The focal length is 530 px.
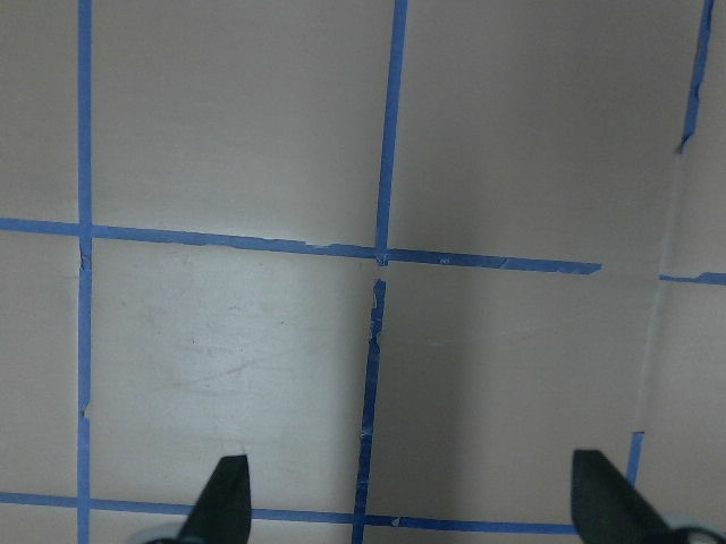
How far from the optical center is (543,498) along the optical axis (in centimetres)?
47.5

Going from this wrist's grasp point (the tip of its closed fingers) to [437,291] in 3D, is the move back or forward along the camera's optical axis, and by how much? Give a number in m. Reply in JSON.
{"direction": "forward", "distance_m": 0.285}

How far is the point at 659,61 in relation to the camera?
1.396 ft

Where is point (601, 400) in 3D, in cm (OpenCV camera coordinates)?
(20.8, 11.2, 46.4)

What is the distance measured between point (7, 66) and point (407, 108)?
0.32 metres

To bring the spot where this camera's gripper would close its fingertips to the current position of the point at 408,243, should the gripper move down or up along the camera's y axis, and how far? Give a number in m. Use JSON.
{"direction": "up", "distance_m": 0.083}

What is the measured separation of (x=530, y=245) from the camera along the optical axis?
44.3 centimetres

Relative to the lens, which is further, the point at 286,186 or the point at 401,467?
the point at 401,467

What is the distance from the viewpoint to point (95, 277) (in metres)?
0.43

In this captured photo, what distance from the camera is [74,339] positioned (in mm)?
440

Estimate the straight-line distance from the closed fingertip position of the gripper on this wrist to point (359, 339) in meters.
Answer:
0.29

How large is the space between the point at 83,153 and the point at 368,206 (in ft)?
0.76

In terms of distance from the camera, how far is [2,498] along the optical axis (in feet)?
1.50

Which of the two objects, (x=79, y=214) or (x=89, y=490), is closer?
(x=79, y=214)

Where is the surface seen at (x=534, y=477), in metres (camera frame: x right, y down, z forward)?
(0.151, 0.183, 0.472)

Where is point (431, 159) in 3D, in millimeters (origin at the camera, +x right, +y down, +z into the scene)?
(54, -94, 430)

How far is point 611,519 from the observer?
0.395ft

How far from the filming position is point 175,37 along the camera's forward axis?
410mm

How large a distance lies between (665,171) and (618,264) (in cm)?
8.5

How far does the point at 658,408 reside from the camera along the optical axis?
0.47 metres

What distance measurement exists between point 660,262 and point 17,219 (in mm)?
535

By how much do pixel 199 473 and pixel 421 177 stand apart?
1.047 feet

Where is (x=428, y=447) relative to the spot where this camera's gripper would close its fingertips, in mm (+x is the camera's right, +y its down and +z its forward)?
(42, 95, 304)

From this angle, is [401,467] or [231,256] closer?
[231,256]

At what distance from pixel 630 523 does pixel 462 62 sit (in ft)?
1.25
